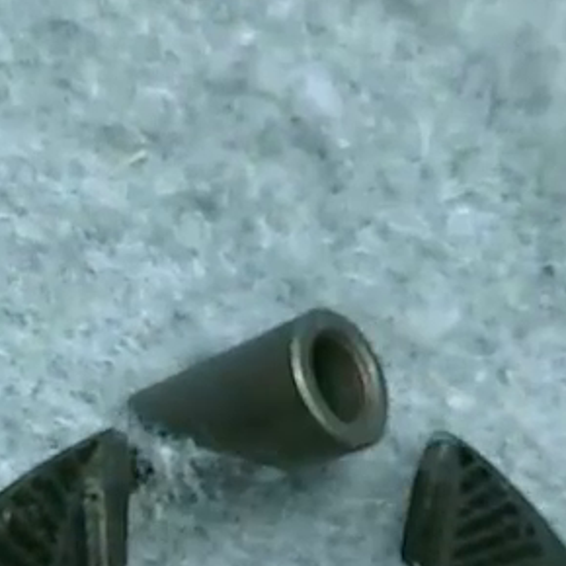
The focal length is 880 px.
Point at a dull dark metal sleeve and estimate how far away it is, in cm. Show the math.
Pixel: (252, 393)
Edge pixels: (236, 346), (291, 464)
Span in pixels = sqrt((291 - 236)**2 + (464 - 346)**2) = 130 px
True span ~ 1.7 cm
Distance from the camera = focal length * true span / span in pixels = 880 * 1.7 / 130 = 11.5 cm
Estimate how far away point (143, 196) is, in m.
0.124
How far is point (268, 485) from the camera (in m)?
0.130
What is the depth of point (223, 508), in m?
0.133
